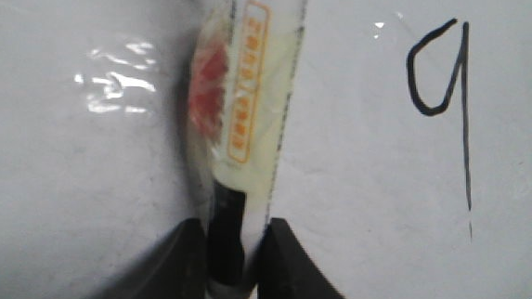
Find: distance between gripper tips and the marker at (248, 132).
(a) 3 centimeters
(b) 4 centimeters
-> b
